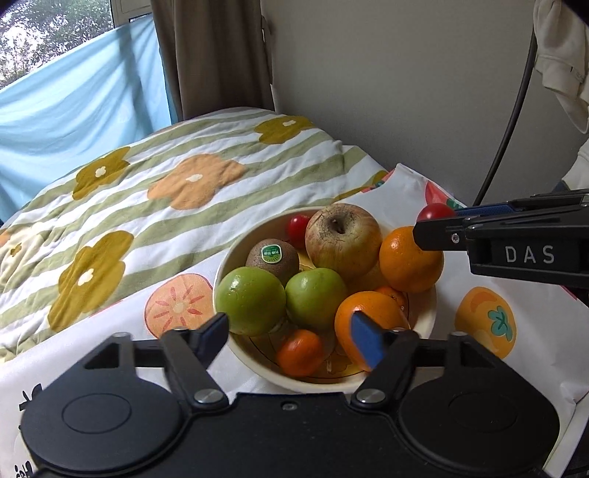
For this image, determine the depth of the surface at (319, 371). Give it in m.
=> 0.203 meters
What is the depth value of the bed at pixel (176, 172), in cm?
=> 77.6 centimeters
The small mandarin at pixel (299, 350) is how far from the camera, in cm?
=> 18.9 centimeters
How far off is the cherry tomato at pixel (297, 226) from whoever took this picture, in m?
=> 0.283 meters
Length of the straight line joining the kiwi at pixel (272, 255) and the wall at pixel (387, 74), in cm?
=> 81.8 centimeters
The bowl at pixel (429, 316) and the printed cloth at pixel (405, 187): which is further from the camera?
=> The printed cloth
